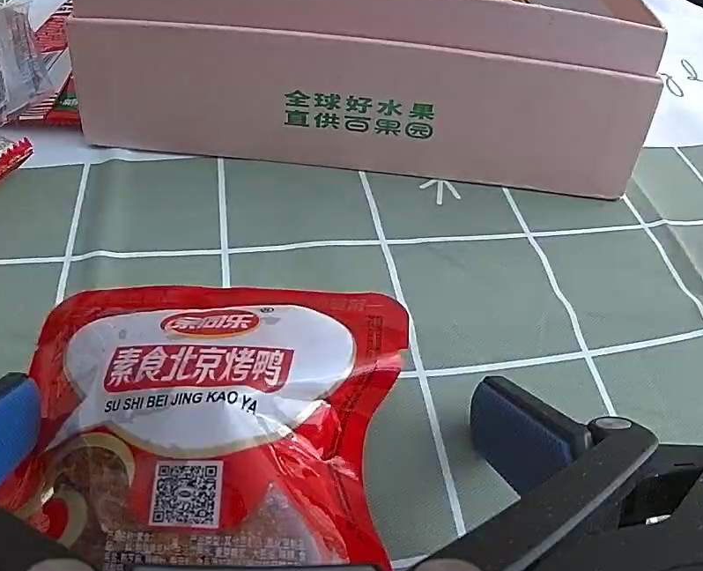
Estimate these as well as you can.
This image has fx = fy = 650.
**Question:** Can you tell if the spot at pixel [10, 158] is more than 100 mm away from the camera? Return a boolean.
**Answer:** True

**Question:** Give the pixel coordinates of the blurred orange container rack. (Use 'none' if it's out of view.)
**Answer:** none

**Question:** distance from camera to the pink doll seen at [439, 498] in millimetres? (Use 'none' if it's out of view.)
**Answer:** none

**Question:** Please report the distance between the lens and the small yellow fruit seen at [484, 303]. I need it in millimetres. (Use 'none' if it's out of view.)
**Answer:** none

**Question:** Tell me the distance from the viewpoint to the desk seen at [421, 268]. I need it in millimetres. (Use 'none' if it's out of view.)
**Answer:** From the lens, the desk seen at [421, 268] is about 198 mm away.

